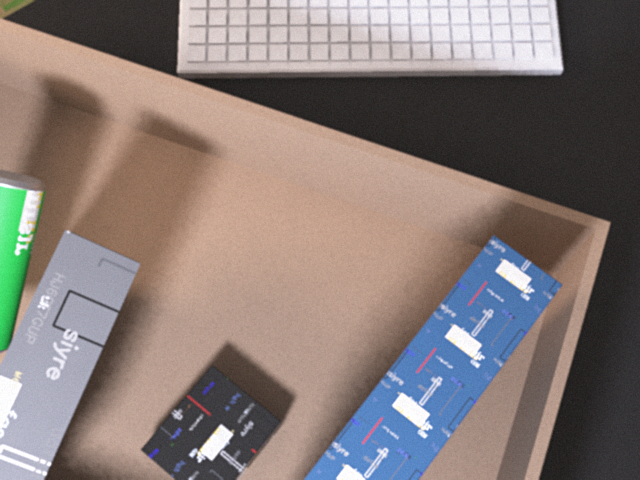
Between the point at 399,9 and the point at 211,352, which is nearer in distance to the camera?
the point at 211,352

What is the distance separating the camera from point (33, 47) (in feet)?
2.47

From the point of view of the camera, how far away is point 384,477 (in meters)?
0.56

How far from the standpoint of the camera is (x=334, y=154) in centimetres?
73.6

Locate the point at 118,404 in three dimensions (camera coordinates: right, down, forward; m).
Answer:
(-0.167, 0.136, 0.763)

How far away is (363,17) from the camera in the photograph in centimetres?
86.7

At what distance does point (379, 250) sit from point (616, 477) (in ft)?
0.89

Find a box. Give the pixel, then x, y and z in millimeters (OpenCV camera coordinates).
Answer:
(212,432), at (-85, 152, 730)

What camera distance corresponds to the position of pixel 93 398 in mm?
765

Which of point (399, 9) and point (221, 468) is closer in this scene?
point (221, 468)

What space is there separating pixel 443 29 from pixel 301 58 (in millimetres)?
136

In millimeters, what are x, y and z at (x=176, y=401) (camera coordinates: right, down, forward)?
(-119, 134, 765)

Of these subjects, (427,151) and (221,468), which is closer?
(221,468)

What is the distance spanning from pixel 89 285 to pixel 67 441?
0.18 meters

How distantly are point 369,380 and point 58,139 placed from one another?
356mm

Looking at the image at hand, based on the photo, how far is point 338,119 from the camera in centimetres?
85.2

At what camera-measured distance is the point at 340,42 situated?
33.85 inches

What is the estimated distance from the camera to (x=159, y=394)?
2.514 ft
